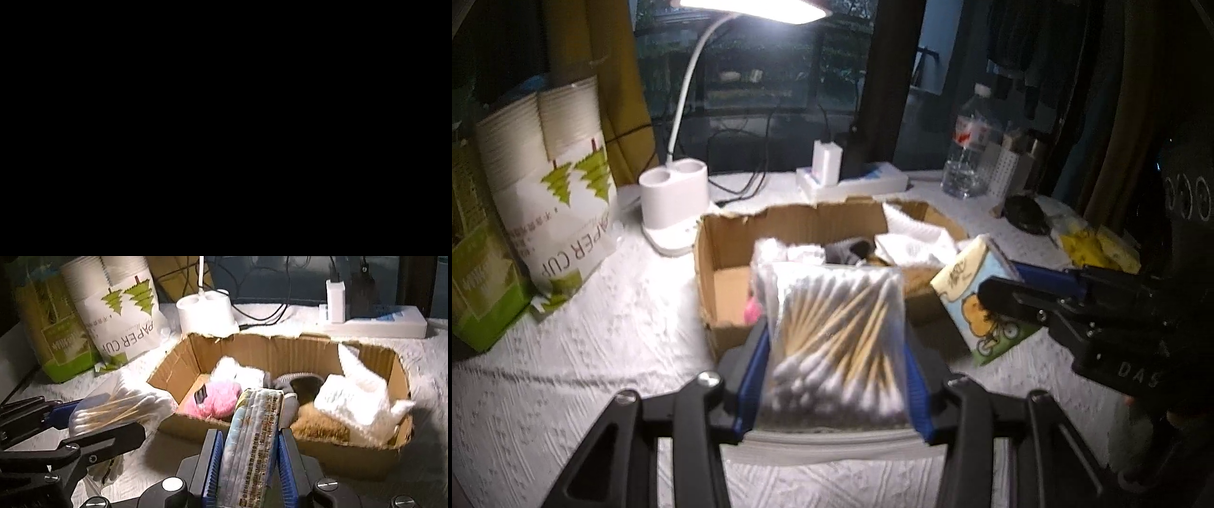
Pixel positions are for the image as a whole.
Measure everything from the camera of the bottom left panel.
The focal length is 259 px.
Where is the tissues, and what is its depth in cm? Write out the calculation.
Pixel: (252, 449)
Edge pixels: (223, 450), (275, 458)
Size in pixels = √((275 − 223)² + (458 − 450)²) = 53 px
Actual size ≈ 2.3 cm
Distance from the camera = focal length × actual size ÷ size in pixels = 259 × 2.3 ÷ 53 = 11.2 cm
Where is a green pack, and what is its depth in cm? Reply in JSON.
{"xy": [51, 319], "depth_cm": 35.4}
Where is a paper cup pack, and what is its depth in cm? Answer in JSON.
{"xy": [118, 307], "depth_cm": 37.5}
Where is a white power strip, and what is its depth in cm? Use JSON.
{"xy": [377, 325], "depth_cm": 37.1}
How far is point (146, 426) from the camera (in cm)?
15.2
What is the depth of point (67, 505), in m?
0.083
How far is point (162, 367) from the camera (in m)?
0.296
